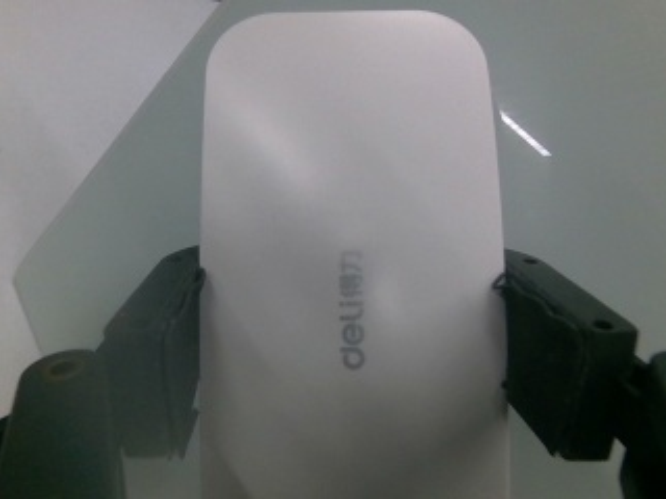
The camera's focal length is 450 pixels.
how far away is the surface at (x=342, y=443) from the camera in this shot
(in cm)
Seen from the camera, the surface at (x=342, y=443) lies at a depth of 8.4 centimeters.
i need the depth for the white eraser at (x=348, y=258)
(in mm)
The distance between the lens and the white eraser at (x=348, y=258) is 87 millimeters.
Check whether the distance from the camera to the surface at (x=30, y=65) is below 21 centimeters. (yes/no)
no
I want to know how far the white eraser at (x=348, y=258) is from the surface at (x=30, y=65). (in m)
The 3D distance between the white eraser at (x=348, y=258) and the surface at (x=30, y=65) comes to 0.322 meters.
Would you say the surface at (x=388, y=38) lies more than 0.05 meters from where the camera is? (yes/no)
yes
